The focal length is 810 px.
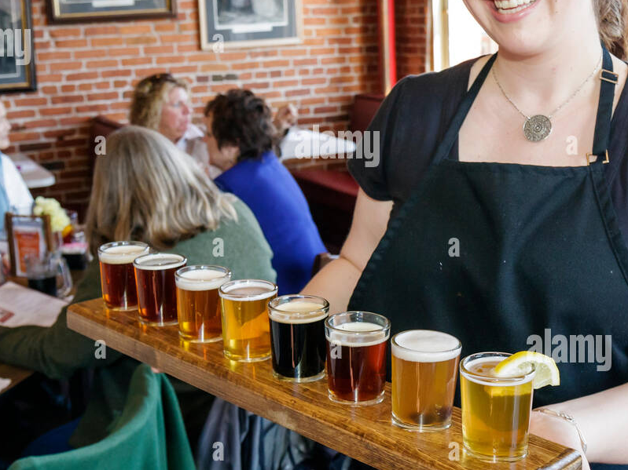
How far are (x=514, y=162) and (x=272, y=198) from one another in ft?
6.96

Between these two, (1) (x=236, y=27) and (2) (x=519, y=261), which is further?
(1) (x=236, y=27)

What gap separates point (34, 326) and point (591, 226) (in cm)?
165

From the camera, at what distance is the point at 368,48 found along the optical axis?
6.54 meters

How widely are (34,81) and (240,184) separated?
273cm

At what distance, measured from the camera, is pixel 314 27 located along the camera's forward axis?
20.6ft

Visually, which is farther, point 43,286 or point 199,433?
point 43,286

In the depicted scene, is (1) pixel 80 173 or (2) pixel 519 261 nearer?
(2) pixel 519 261

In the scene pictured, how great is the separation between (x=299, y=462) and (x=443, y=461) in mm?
1275

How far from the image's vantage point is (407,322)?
4.36 ft

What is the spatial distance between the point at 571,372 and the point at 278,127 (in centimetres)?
481

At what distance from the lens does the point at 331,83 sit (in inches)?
254

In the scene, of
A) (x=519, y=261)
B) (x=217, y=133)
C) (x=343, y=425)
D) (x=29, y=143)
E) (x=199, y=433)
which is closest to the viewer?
(x=343, y=425)

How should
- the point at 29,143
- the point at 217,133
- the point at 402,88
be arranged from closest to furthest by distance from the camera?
the point at 402,88, the point at 217,133, the point at 29,143

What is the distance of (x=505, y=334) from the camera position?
1.22 metres

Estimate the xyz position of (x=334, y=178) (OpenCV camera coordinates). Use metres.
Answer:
(0.15, -0.42, 6.06)

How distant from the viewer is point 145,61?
5739 millimetres

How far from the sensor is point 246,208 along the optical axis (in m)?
2.59

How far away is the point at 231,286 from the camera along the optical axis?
1.23 meters

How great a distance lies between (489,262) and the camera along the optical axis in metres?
1.23

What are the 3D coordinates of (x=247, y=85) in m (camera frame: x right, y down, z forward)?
(-0.50, -1.14, 6.11)

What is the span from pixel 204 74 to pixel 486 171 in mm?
4911

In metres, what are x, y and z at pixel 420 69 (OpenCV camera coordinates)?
(0.84, -1.31, 6.33)
